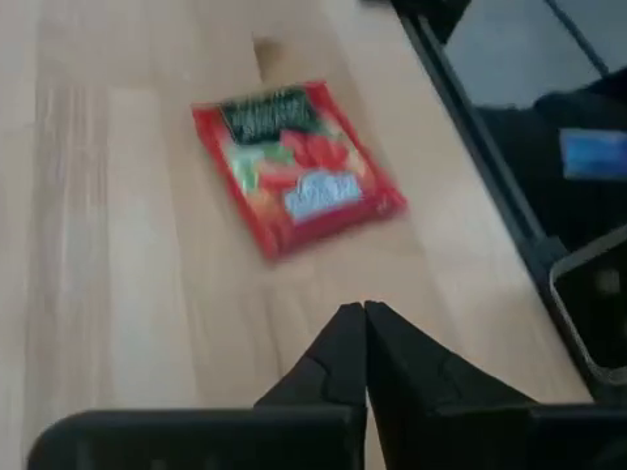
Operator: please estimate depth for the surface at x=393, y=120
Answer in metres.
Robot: about 0.206 m
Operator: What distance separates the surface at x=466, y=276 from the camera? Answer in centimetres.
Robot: about 17.1 cm
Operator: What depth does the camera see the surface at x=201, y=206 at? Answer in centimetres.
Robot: about 16.1 cm
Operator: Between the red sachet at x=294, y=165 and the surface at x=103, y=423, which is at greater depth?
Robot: the red sachet at x=294, y=165
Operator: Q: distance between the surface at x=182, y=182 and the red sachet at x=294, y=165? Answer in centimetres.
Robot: about 4.5 cm
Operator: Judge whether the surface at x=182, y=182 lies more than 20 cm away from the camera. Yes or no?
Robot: no
